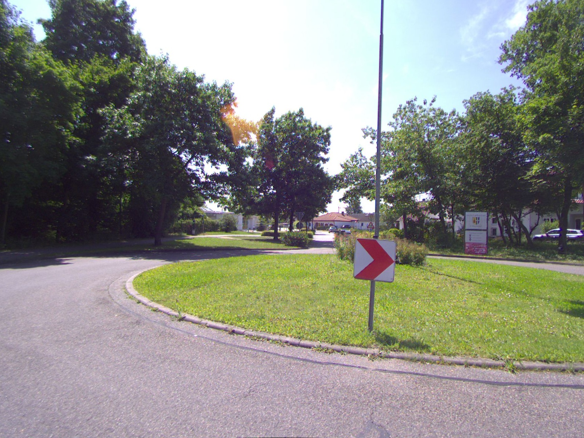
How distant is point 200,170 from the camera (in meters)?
22.1

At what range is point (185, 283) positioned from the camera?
289 inches

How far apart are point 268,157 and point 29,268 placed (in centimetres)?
2631

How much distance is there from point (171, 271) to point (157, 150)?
12107 mm

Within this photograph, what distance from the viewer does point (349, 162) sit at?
110 ft

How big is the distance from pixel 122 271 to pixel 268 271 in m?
4.35

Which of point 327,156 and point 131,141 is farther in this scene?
point 327,156

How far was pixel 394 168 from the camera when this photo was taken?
34.0 metres

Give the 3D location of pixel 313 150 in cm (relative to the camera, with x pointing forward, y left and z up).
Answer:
(3531, -210, 640)

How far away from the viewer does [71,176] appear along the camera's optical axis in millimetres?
18686

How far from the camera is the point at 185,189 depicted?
808 inches

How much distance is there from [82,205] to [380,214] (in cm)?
4735

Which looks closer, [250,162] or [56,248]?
[56,248]

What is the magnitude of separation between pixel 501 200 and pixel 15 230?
30.3 metres

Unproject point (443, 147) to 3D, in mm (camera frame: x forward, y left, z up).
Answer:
(28572, -11855, 5409)

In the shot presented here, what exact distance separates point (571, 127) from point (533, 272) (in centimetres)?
1193

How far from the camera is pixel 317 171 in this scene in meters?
33.0

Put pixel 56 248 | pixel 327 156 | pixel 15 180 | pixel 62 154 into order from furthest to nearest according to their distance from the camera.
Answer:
pixel 327 156
pixel 62 154
pixel 56 248
pixel 15 180

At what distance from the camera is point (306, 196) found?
108 feet

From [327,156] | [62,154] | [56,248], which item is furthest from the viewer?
[327,156]

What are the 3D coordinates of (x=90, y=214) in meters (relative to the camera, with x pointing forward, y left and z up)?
(23.43, 13.34, 0.27)

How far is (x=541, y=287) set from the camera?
7.57 metres

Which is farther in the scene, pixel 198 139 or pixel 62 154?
pixel 62 154
